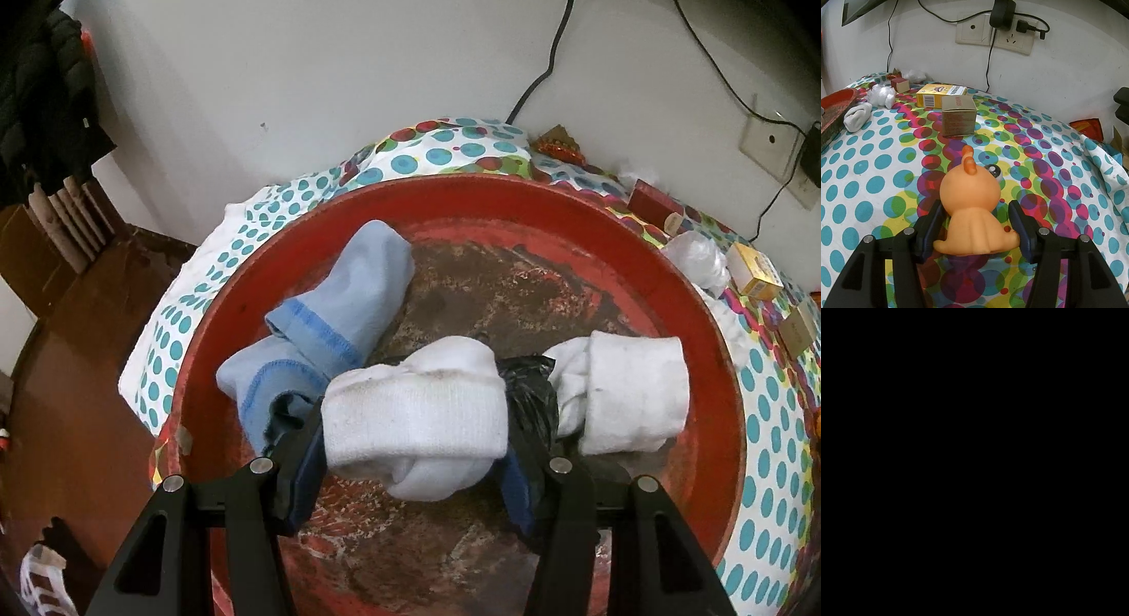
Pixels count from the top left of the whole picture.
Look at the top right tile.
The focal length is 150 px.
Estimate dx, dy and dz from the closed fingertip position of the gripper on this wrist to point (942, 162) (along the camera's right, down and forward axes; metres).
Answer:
(-0.039, -0.035, 0.038)

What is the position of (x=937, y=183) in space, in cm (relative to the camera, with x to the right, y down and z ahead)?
(-3.9, 3.0, 14.4)

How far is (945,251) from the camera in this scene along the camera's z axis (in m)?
0.073

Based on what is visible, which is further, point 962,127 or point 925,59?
point 925,59

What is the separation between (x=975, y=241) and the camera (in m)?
0.070

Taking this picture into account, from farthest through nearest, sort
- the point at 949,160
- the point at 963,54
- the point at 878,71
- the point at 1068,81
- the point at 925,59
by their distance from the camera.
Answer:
the point at 878,71
the point at 925,59
the point at 963,54
the point at 1068,81
the point at 949,160

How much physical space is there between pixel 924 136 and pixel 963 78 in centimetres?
21.3

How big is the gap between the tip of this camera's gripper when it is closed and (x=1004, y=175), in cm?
5.1

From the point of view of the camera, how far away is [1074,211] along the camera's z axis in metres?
0.131

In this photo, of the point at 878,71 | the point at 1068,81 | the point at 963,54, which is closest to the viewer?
the point at 1068,81

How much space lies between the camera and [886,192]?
0.127 m

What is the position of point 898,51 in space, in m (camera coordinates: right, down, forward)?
(-0.243, -0.333, 0.331)

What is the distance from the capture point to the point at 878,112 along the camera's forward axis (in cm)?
23.5

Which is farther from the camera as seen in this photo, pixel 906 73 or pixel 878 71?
pixel 878 71

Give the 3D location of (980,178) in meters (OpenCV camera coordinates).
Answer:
(0.004, 0.016, 0.095)

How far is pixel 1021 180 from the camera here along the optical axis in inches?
6.19

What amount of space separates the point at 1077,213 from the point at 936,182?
0.167 meters

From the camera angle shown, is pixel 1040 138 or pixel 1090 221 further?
pixel 1040 138

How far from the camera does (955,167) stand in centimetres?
10.9

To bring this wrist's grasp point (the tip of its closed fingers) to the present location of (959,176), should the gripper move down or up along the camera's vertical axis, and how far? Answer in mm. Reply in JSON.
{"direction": "up", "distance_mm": 30}

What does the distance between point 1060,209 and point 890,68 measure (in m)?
0.597

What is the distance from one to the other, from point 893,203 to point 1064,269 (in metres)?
0.180

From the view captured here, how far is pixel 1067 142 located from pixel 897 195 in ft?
0.891

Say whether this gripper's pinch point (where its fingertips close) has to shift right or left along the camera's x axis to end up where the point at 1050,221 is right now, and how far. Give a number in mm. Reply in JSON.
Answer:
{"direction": "right", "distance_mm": 76}

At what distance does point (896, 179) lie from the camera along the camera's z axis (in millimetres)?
141

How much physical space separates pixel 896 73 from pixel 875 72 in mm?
176

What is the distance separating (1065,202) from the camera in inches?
5.50
